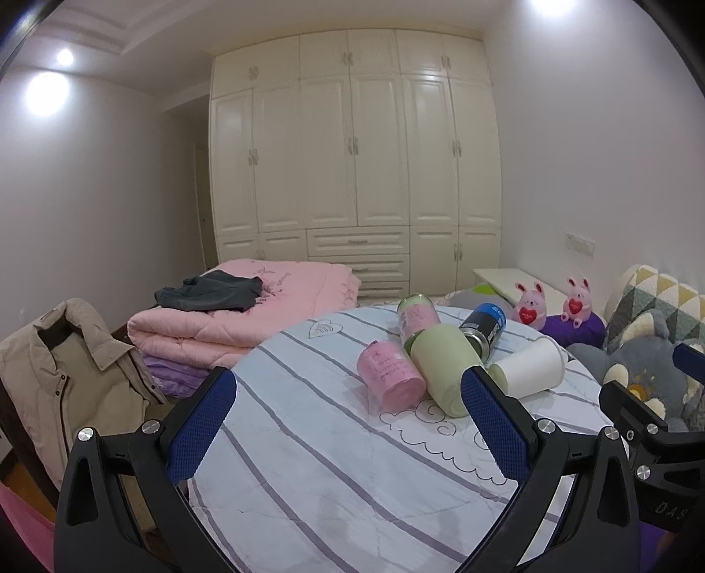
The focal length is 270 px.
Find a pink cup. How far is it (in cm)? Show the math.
Pixel: (390, 374)
Opposite edges: (370, 390), (410, 361)
Size in pixels = sqrt((410 - 370)**2 + (390 - 361)**2) = 49 px
Actual size ~ 5.6 cm
Depth = focal length * actual size / size in pixels = 270 * 5.6 / 49 = 30.9 cm
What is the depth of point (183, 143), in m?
2.78
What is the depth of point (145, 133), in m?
2.08
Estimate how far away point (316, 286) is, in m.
1.29
